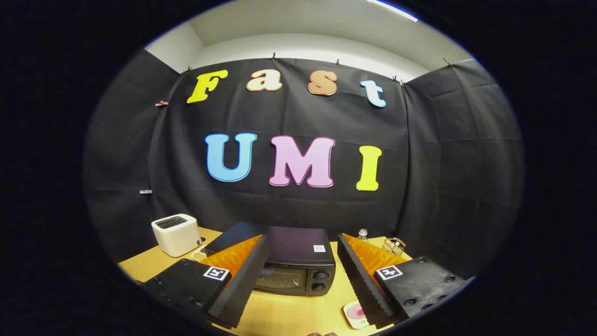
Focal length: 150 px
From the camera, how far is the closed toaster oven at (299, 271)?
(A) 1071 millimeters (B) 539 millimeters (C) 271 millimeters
C
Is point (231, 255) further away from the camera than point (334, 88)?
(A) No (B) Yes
A
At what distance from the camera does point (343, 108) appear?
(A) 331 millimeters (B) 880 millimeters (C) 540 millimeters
B
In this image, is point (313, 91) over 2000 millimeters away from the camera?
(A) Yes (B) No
B
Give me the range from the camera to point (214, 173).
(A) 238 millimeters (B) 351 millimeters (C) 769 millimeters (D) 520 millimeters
C
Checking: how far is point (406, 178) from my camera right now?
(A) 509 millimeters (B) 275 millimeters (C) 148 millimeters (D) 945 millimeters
D
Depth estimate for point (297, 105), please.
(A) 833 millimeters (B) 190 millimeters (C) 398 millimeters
A
